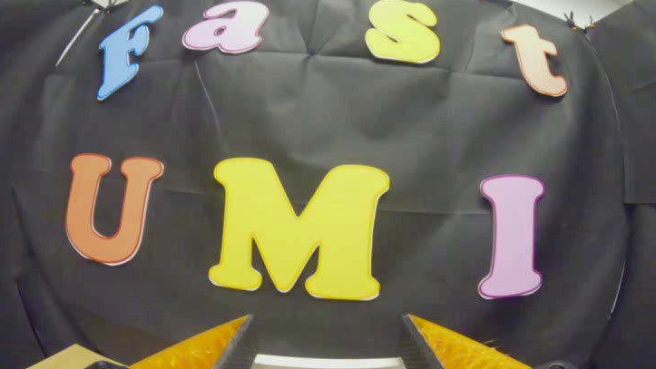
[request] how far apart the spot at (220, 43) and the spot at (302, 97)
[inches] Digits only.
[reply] 11.5
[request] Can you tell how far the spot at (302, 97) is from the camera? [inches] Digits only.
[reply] 23.1
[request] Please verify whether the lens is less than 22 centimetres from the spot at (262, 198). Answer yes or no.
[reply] No
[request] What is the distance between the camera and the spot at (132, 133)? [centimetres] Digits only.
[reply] 57.0
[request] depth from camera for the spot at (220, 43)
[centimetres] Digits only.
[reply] 61.1
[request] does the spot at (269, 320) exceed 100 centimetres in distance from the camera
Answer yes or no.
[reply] No
